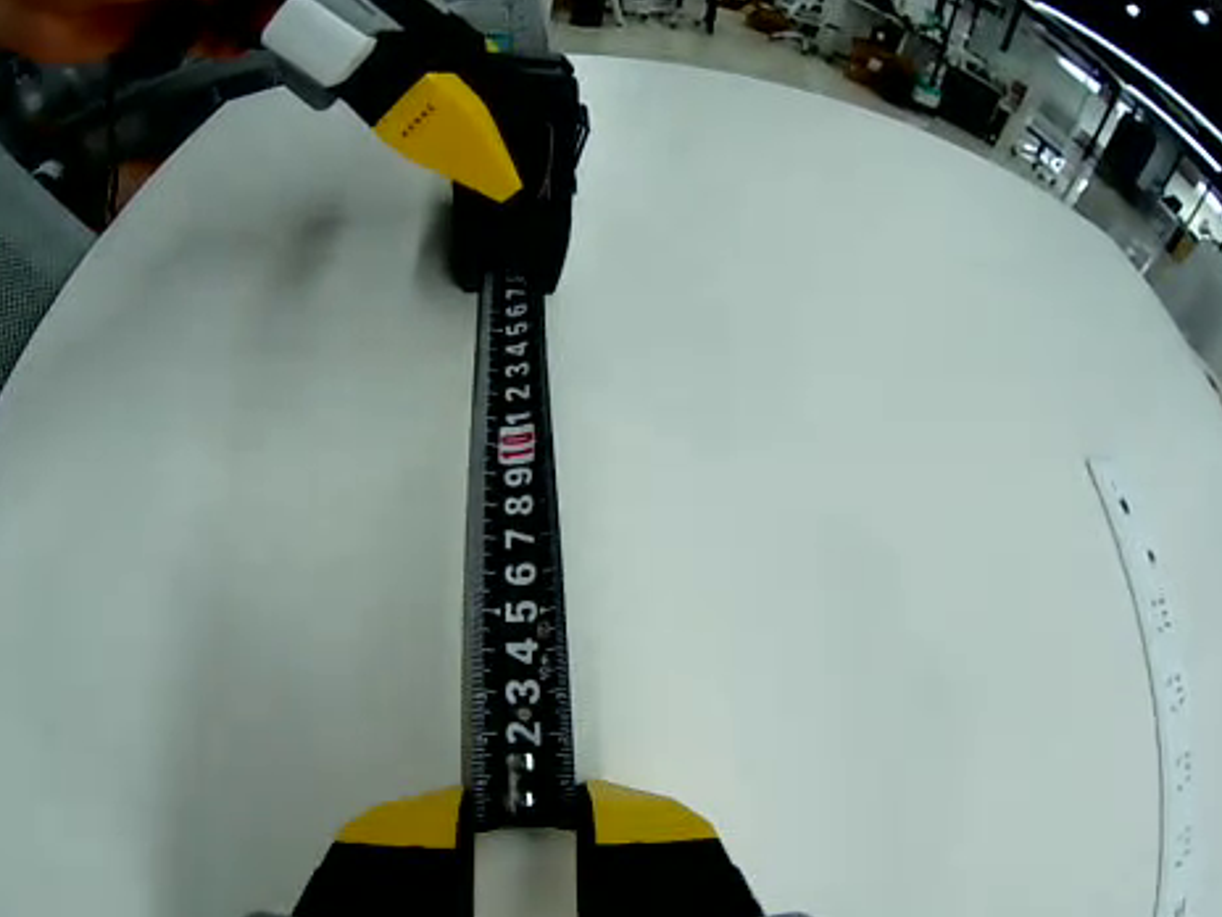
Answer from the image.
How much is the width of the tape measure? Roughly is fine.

about 23 mm

